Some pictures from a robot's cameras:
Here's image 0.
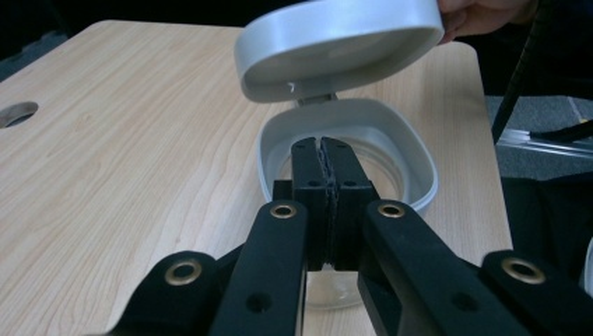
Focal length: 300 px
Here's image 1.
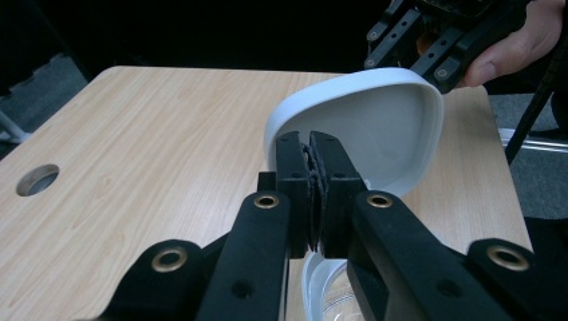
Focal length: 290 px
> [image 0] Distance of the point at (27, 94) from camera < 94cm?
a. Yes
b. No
a. Yes
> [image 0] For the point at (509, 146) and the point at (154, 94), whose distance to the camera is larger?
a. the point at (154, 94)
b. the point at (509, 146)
b. the point at (509, 146)
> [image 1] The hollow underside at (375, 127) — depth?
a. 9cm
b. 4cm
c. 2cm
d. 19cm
d. 19cm
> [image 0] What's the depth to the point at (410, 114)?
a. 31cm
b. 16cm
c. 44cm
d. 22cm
a. 31cm
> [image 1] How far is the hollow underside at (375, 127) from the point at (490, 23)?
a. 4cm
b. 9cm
b. 9cm
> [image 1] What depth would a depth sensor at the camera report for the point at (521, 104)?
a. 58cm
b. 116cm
b. 116cm
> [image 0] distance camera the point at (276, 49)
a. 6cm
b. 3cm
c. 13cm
c. 13cm
